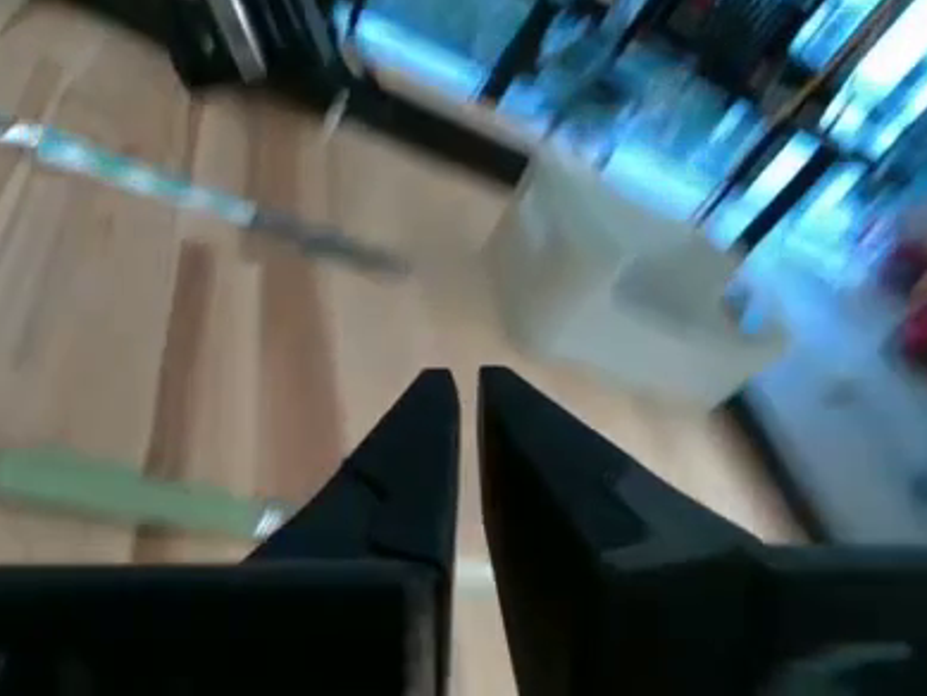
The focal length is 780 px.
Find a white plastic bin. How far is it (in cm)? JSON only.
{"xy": [601, 275], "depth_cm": 45.4}
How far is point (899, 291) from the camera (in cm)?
445.5
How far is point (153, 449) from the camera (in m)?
0.301
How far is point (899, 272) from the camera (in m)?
4.410
